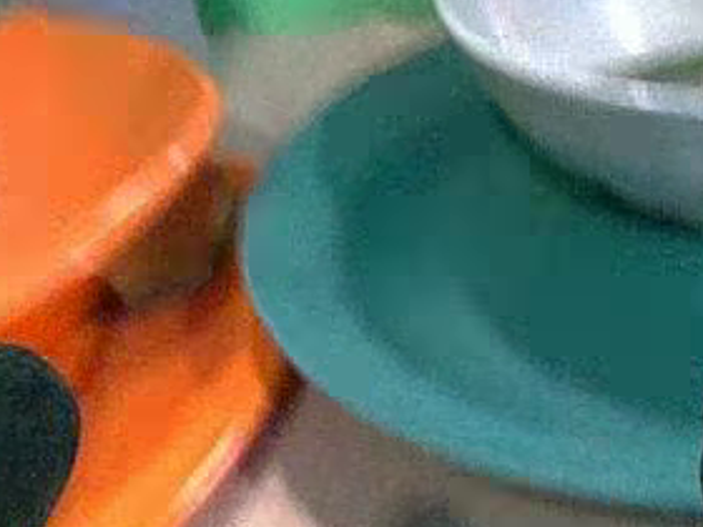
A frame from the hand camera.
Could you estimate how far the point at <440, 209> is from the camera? 313 mm
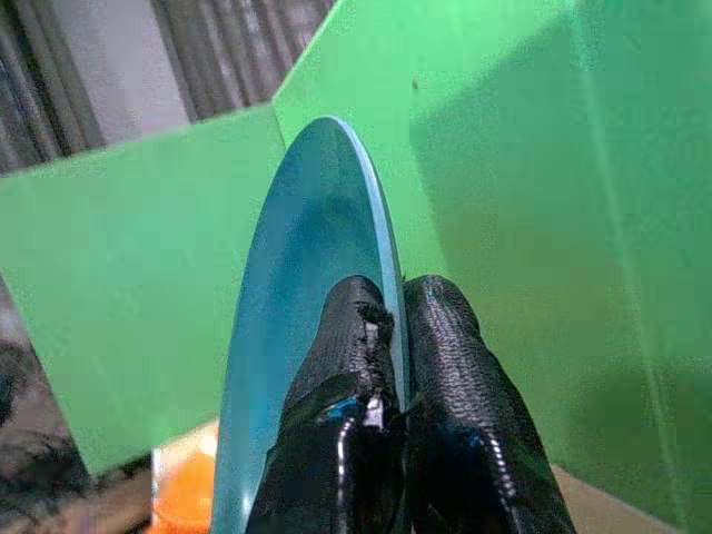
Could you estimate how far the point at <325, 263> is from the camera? 202 mm
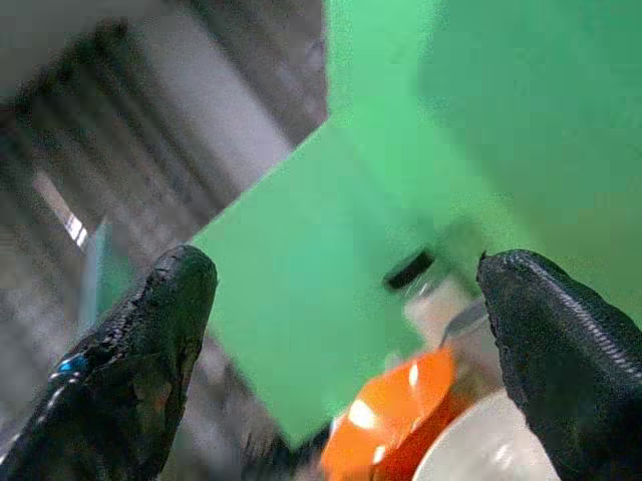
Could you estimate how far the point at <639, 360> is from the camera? 58 mm
